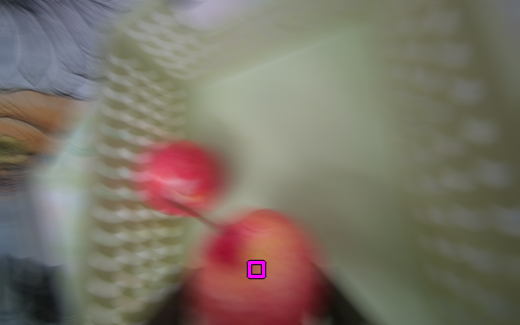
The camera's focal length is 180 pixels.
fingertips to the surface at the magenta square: 2.8 centimetres
